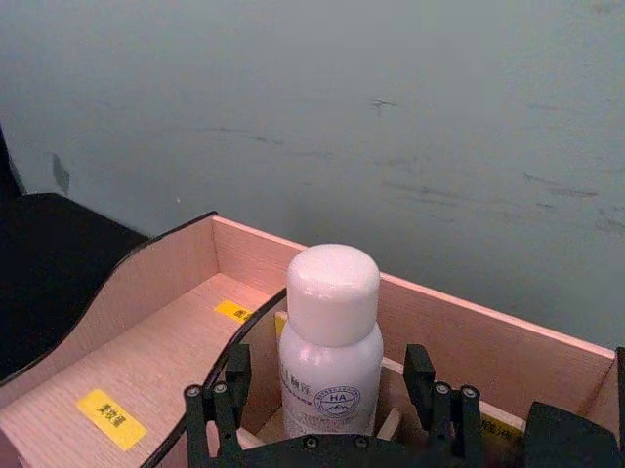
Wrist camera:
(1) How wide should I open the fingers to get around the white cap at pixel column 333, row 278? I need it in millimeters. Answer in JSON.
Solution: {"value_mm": 33}
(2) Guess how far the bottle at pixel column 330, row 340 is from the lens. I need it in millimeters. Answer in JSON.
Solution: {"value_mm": 142}
